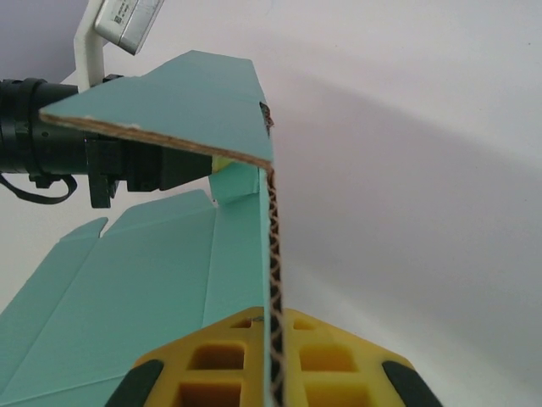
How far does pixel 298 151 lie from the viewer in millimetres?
345

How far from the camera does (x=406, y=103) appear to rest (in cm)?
33.4

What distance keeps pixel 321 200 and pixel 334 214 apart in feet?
0.07

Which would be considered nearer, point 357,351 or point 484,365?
point 357,351

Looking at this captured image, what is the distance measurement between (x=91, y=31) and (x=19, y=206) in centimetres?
36.1

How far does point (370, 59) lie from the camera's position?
380 mm

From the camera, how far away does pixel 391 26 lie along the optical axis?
0.40 m

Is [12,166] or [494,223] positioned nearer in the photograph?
[12,166]

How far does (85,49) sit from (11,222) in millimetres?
350

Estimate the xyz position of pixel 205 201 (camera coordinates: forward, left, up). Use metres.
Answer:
(0.339, 0.069, 0.002)

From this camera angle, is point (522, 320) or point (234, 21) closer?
point (522, 320)

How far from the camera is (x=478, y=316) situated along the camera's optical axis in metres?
0.23

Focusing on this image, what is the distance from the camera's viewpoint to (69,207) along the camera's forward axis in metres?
0.41

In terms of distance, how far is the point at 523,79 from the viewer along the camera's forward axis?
307mm

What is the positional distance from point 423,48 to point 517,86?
0.11 metres

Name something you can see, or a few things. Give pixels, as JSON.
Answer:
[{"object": "paper box", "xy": [152, 288]}]

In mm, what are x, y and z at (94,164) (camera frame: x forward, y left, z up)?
(191, 104, 23)

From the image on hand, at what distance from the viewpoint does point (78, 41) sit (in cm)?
19.0
